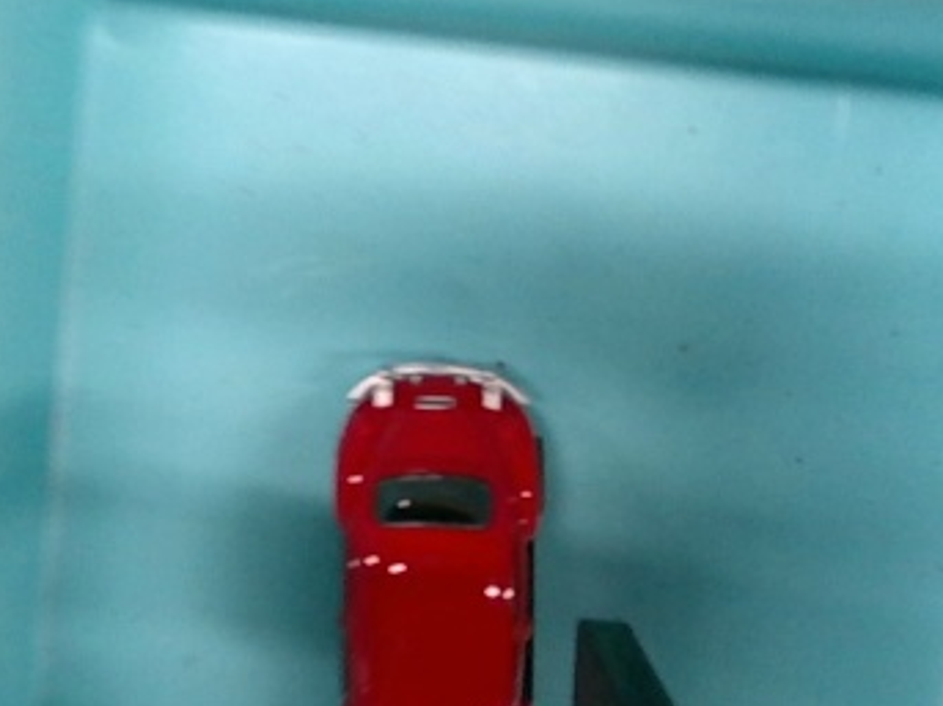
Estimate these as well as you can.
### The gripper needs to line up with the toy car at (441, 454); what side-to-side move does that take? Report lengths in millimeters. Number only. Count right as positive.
32

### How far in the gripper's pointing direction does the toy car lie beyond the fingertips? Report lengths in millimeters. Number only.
63

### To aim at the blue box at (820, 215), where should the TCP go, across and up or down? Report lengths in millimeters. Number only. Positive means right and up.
[118, 61]

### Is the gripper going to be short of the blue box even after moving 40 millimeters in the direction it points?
yep

